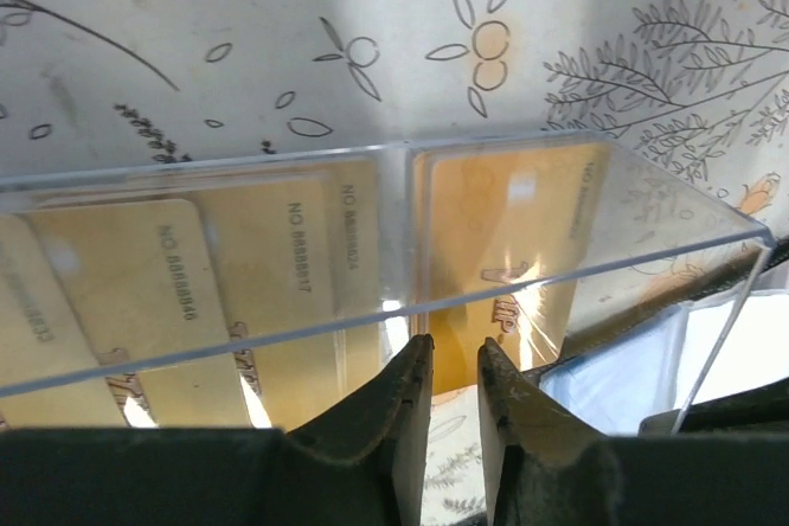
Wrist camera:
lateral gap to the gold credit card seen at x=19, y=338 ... 88 millimeters left.
